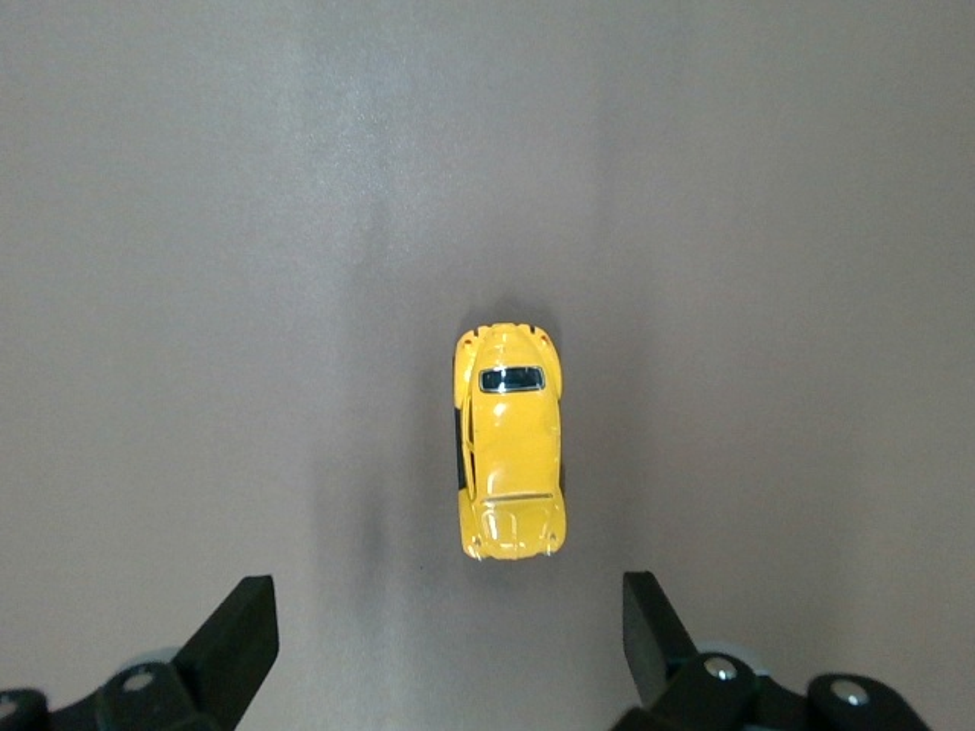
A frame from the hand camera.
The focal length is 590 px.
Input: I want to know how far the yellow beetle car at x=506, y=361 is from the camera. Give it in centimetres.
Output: 25
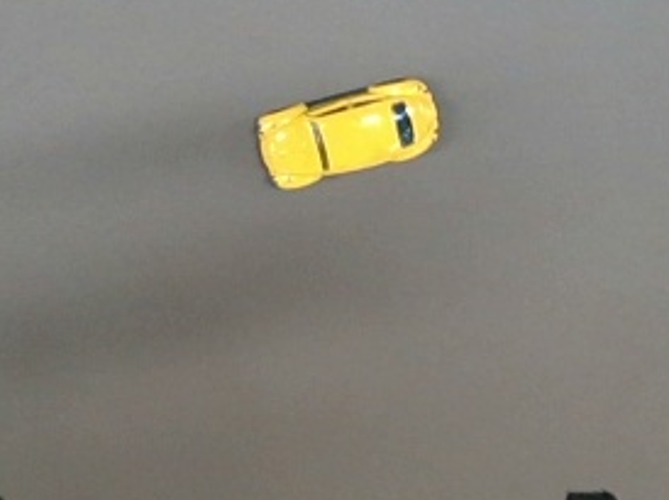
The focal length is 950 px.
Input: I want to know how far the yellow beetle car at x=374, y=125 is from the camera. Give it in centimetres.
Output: 55
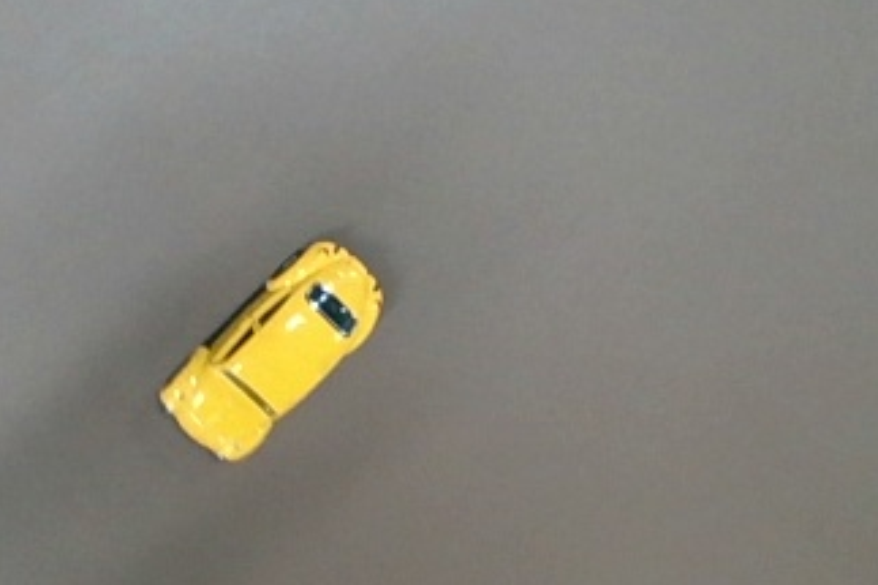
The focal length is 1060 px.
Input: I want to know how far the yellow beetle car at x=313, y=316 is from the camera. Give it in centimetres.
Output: 45
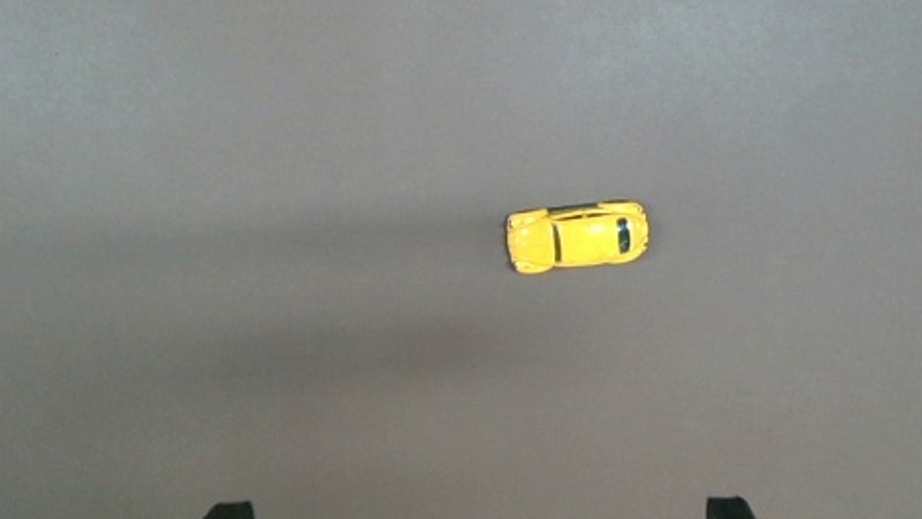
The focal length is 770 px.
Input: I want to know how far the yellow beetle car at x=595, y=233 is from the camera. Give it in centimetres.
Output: 57
